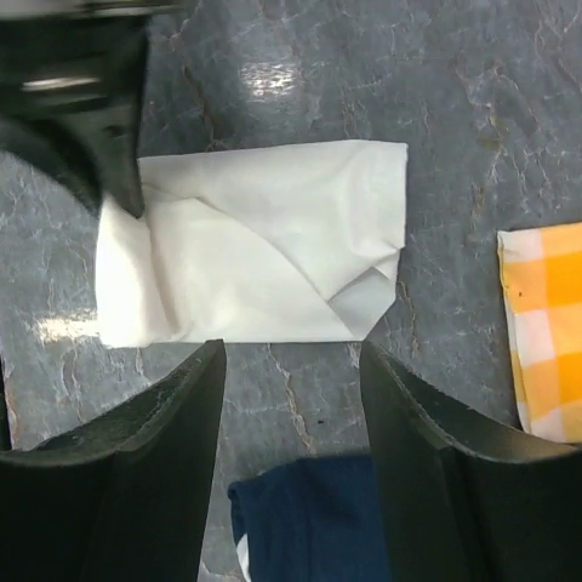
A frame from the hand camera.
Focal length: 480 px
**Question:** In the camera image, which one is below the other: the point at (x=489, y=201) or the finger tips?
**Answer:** the finger tips

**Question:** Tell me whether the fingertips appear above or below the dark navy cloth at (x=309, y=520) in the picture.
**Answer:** above

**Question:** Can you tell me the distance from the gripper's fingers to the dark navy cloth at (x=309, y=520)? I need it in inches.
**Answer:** 4.6

